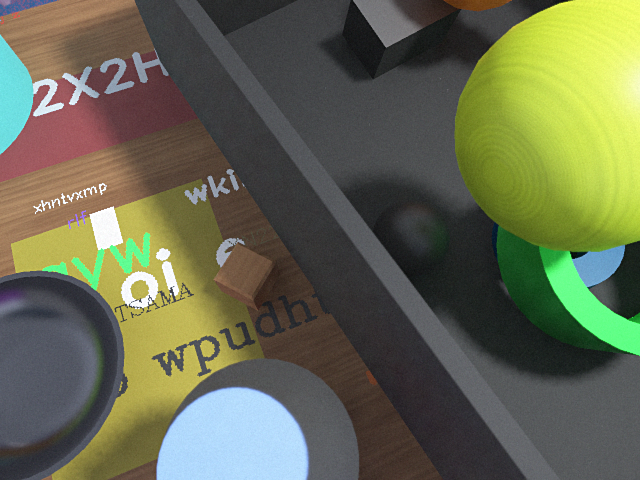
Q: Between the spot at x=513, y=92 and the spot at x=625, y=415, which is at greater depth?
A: The spot at x=625, y=415.
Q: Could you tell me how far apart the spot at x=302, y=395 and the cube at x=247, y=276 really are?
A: 12.4 cm.
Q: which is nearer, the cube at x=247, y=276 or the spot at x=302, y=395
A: The spot at x=302, y=395.
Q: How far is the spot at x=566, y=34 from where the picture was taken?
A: 14.3 cm.
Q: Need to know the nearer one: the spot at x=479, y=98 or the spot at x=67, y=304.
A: The spot at x=479, y=98.
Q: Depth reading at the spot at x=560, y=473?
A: 23.6 cm.
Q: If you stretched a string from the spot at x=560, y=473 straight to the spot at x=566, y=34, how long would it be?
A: 19.7 cm.
